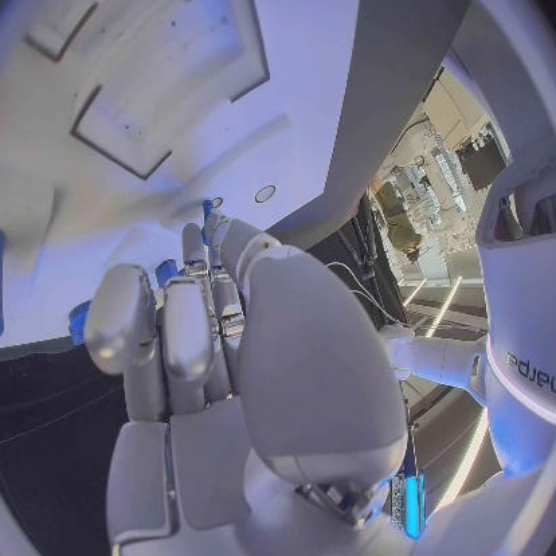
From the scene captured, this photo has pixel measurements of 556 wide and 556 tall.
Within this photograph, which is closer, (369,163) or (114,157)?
(114,157)

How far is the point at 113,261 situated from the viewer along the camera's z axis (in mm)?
116

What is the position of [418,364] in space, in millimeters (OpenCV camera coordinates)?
(363, 172, 369)

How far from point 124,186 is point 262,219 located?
16.7 centimetres

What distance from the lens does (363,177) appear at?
308mm

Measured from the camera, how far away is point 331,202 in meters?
0.332

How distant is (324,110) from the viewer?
0.377 feet

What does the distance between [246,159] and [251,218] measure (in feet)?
0.279

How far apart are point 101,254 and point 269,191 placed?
158mm

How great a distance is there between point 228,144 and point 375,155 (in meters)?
0.246

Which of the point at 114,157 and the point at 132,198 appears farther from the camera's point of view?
the point at 132,198

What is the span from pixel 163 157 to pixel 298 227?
32.2 centimetres

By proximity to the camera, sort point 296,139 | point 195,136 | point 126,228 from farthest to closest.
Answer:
point 296,139 > point 126,228 > point 195,136

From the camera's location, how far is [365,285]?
0.693 m

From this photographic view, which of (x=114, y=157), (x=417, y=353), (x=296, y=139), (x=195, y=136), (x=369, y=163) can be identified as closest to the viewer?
(x=114, y=157)

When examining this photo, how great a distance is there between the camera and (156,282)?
18.9 cm

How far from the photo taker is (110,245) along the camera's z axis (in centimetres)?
10.1

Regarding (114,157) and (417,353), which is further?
(417,353)

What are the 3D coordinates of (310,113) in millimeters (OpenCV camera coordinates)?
(25, -96, 112)

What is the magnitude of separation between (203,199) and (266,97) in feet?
0.248

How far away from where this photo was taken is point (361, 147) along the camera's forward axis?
0.641ft

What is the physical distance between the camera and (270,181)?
16.3cm

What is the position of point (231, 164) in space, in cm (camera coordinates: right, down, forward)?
(-3.1, -6.3, 11.4)
